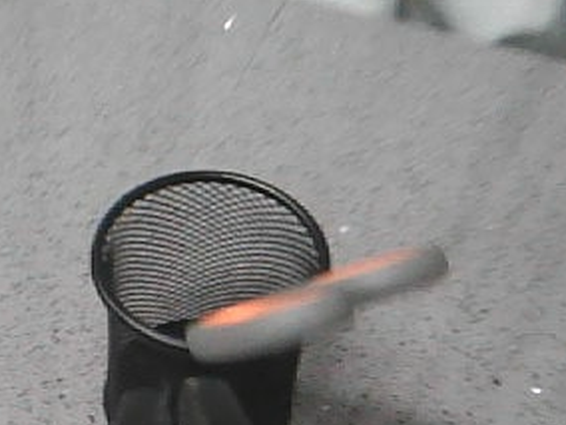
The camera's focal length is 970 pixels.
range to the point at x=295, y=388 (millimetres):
433
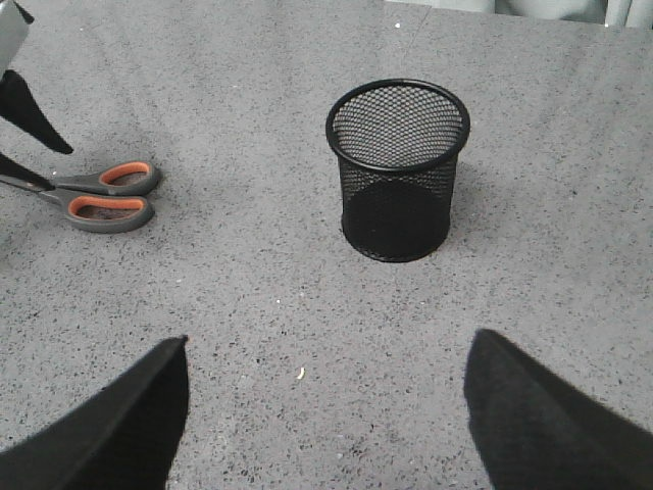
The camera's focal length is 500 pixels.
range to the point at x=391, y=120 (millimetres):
359
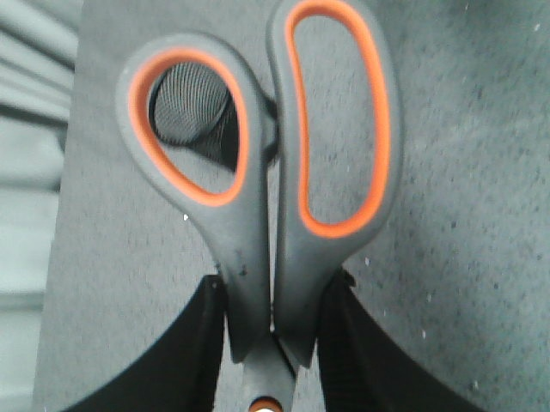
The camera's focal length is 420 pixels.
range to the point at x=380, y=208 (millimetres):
109
